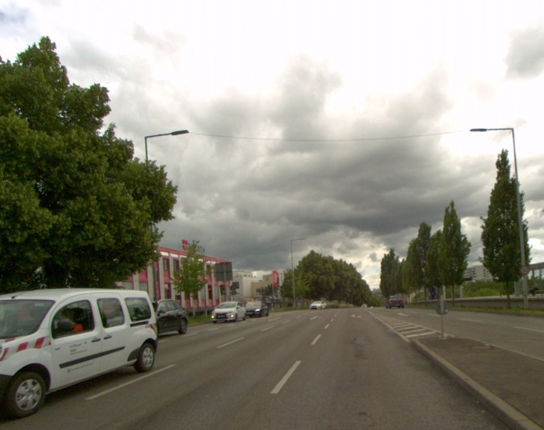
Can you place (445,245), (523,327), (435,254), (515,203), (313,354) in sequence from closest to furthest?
1. (313,354)
2. (523,327)
3. (515,203)
4. (445,245)
5. (435,254)

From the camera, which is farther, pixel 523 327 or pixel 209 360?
pixel 523 327

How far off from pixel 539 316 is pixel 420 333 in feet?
26.4

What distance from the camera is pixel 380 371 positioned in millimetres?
7499

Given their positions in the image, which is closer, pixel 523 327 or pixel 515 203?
pixel 523 327

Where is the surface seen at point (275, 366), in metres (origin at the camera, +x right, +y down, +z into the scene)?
(0.08, 3.51, 8.83)

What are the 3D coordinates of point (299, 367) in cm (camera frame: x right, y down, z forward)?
(64, 343, 848)

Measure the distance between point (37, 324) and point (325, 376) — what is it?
5322 millimetres

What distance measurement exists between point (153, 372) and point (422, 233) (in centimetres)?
4170

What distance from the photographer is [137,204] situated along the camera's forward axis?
1801 cm

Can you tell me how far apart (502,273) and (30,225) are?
24.0 meters

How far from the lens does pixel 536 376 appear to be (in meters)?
5.63

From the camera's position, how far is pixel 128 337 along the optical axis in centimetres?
811

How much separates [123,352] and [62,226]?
8845 millimetres

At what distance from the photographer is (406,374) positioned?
703cm

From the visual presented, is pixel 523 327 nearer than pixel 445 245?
Yes

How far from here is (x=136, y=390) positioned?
7.48 meters

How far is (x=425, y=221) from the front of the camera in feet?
152

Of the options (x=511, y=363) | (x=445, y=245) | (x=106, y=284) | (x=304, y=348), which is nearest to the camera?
(x=511, y=363)

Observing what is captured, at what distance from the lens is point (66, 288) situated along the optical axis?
19426 mm

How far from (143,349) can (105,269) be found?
40.7 feet

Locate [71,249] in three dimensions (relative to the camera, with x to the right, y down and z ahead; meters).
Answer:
(-6.99, 1.39, 15.78)

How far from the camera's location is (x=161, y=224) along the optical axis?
20.5 meters
